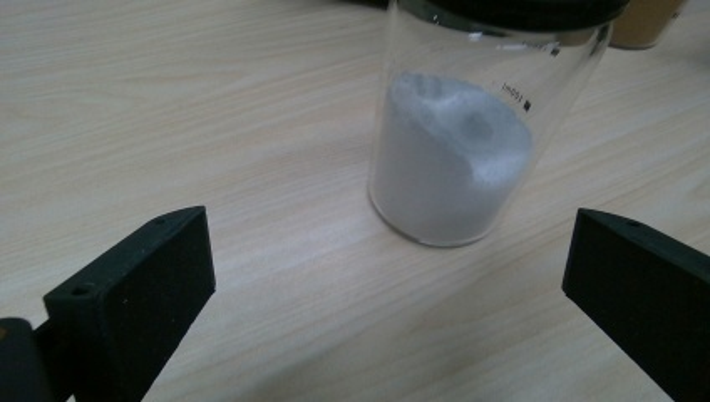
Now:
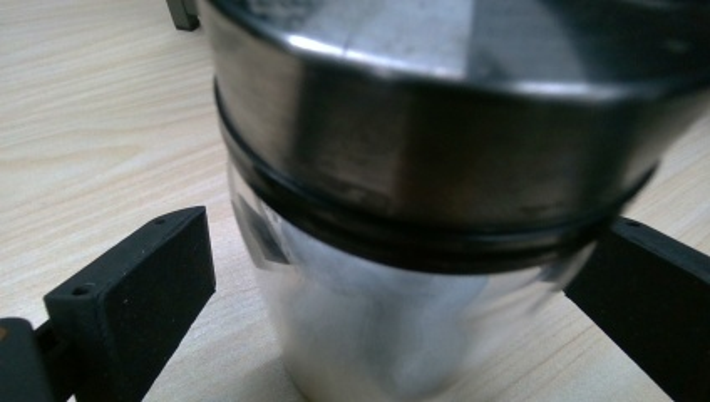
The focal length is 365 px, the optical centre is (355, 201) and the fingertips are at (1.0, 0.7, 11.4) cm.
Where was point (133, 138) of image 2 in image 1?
[238, 66]
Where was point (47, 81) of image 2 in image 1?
[161, 24]
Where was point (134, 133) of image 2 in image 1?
[239, 62]
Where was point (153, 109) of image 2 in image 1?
[252, 46]
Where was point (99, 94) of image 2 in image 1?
[205, 35]
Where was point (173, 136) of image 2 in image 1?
[268, 67]
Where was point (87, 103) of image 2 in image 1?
[196, 41]
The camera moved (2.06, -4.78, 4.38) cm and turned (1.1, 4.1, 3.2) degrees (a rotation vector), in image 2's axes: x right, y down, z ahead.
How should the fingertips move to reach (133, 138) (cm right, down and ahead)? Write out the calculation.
Same point in image 1: (238, 66)
Lens distortion: small
With the camera's turn undone = (238, 66) rotated by (-1.1, -4.1, -3.2) degrees = (202, 78)
Disparity in x = 202 - 133 = 69 px
Pixels from centre = 202 - 355 = -153 px
Depth = (focal length × move right - pixels from centre × move ahead) / disparity = (365 × 2.06 - (-153) × 4.38) / 69 = (751.9 - (-670.14)) / 69 = 1422.04 / 69 = 20.6 cm
Right of the camera ≈ -12.7 cm
Down from the camera ≈ -3.6 cm
Offset = (right, down, depth) - fingertips = (-12.7, -3.6, 20.6) - (1.0, 0.7, 11.4) = (-13.7, -4.3, 9.2) cm
Would the fingertips close on that exact spot? no
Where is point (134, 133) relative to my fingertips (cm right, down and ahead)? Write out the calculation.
Same point in image 1: (239, 62)
Lens distortion: small
With the camera's turn undone = (239, 62) rotated by (-1.1, -4.1, -3.2) degrees = (203, 74)
Disparity in x = 203 - 134 = 69 px
Pixels from centre = 203 - 355 = -152 px
Depth = (focal length × move right - pixels from centre × move ahead) / disparity = (365 × 2.06 - (-152) × 4.38) / 69 = (751.9 - (-665.76)) / 69 = 1417.66 / 69 = 20.5 cm
Right of the camera = (x - centre x) × depth / focal length = (134 - 355) × 20.5 / 365 = -12.4 cm
Down from the camera = (y - centre y) × depth / focal length = (133 - 201) × 20.5 / 365 = -3.8 cm
Offset = (right, down, depth) - fingertips = (-12.4, -3.8, 20.5) - (1.0, 0.7, 11.4) = (-13.4, -4.5, 9.1) cm
Would the fingertips close on that exact spot? no
